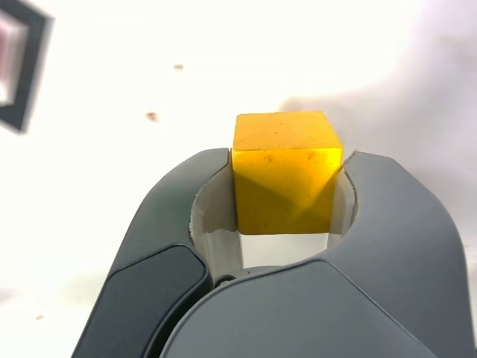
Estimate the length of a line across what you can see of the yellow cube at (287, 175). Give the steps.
Actual span ≈ 5.1 cm
Opposite edges: (286, 112), (289, 233)
Span in the image = √((289 - 286)² + (233 - 112)²) = 121 px
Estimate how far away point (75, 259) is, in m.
0.289
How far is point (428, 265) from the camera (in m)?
0.059
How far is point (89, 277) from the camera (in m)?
0.302
